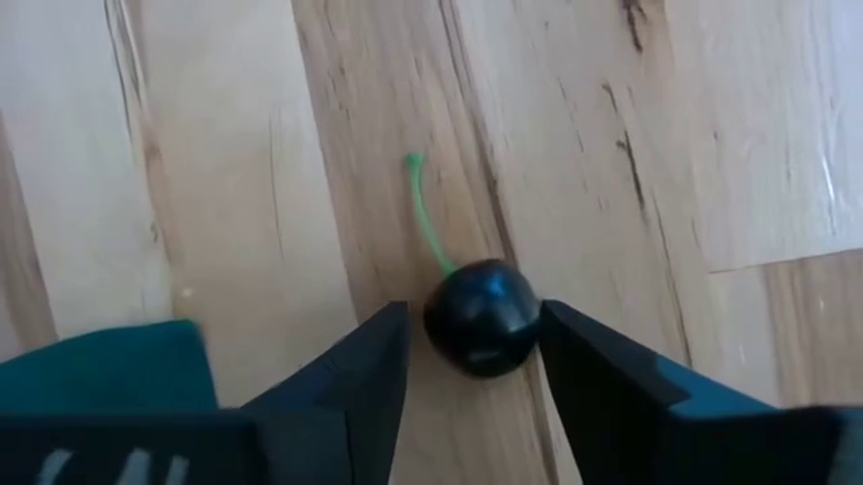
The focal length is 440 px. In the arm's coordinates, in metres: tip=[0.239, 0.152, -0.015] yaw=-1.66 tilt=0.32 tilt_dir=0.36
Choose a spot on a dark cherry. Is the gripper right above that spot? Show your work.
Dark cherry: at (482, 324)
Where the gripper would land: (480, 319)
Error right in the image ≈ 0.001 m
Error up in the image ≈ 0.003 m
Image right, in the arm's axes = (cos(yaw), sin(yaw)) = (cos(-1.66), sin(-1.66)) = (-0.089, -0.996)
Image up, in the arm's axes = (-sin(yaw), cos(yaw)) = (0.996, -0.089)
Move = error right × image right + error up × image up = 0.001 × (-0.089, -0.996) + 0.003 × (0.996, -0.089) = (0.003, -0.001) m
Goal = tip + move = (0.239, 0.152) + (0.003, -0.001) = (0.242, 0.151) m
Distance to move = √(0.003² + (-0.001)²) = 0.003 m
Lined up (within 0.02 m)? 0.003 < 0.02, so yes
